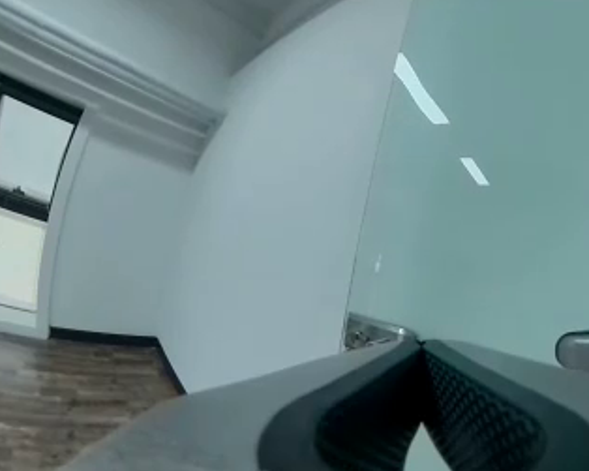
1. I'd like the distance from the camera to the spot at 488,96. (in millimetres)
427 mm.
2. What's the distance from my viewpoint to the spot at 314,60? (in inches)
48.1 in.
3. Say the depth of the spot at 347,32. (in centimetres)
105.2 cm.
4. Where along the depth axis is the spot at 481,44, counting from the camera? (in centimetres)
44.7 cm.
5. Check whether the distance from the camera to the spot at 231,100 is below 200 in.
Yep.
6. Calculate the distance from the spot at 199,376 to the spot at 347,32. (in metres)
1.853 m.
